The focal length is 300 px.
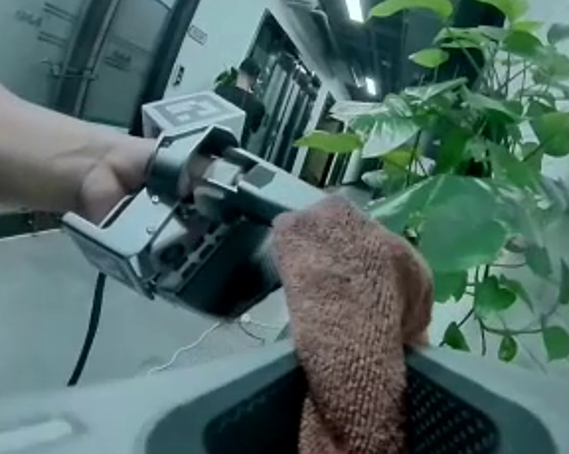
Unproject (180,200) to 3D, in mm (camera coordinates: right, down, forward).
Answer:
(-68, -16, 197)

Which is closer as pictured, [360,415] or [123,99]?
[360,415]

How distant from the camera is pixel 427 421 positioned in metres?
0.071

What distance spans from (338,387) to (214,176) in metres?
0.164

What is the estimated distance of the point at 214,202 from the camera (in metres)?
0.205

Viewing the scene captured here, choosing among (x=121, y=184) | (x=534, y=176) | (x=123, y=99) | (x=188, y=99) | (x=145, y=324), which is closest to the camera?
(x=121, y=184)

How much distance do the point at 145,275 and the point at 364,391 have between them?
15.9cm

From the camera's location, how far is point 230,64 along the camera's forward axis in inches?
120.96

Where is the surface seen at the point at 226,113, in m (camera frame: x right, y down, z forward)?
(-0.048, -0.087, 0.227)

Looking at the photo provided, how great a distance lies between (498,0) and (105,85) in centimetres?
249.5

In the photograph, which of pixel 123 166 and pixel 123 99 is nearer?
pixel 123 166

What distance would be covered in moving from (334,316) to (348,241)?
0.025 m

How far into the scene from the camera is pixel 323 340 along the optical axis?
0.083 m

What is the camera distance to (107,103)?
211.5 centimetres

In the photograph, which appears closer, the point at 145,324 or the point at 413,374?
the point at 413,374

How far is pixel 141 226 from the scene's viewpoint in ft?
0.592

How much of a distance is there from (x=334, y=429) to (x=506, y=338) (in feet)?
1.789

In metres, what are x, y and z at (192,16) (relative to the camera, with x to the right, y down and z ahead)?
(-0.897, -1.800, 2.295)

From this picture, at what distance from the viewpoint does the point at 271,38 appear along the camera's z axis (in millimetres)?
3481

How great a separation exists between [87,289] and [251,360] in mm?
1983

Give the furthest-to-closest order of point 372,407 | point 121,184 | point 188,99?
1. point 188,99
2. point 121,184
3. point 372,407

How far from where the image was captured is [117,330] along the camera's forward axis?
4.822 ft

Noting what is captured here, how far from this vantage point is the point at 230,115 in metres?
0.226
